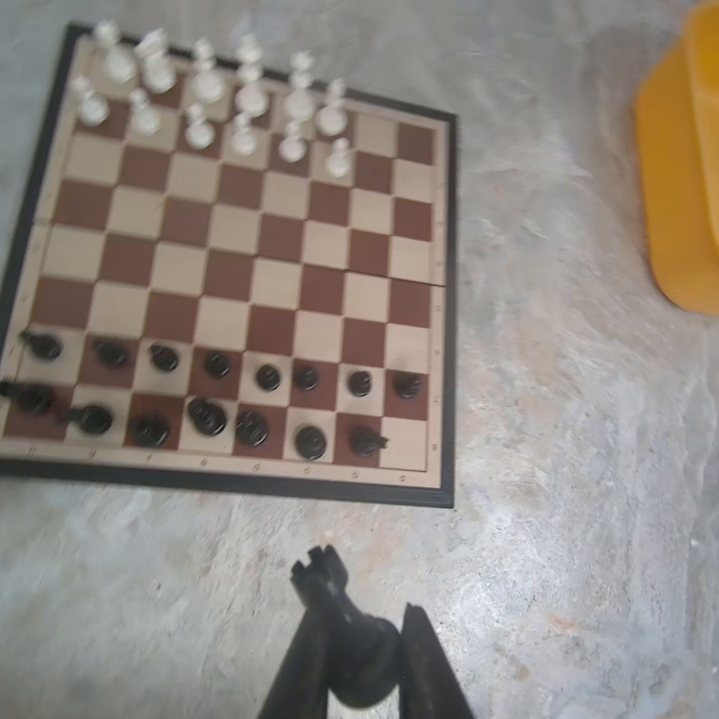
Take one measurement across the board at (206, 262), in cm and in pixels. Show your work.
True span ≈ 29.0 cm
Opposite edges: (11, 247), (453, 281)
Span in pixels = √((453 - 11)² + (281 - 247)²) = 443 px
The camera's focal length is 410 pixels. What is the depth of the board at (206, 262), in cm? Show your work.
Distance = focal length · true span / span in pixels = 410 · 29.0 / 443 = 26.8 cm
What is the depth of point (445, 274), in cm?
30.3
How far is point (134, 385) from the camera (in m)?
0.250
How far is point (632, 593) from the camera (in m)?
0.299
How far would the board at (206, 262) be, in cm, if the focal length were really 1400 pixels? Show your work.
Distance = focal length · true span / span in pixels = 1400 · 29.0 / 443 = 91.6 cm
